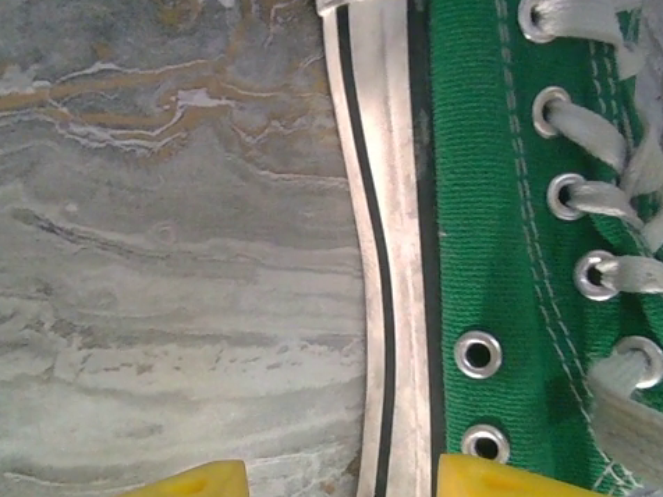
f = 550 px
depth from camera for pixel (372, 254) The depth is 12.5 centimetres.
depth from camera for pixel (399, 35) The depth is 10.5 centimetres.
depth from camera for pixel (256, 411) The depth is 11.6 centimetres.
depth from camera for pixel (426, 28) The depth is 10.2 centimetres.
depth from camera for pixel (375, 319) The depth is 12.8 centimetres.
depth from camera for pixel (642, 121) The depth is 10.9 centimetres.
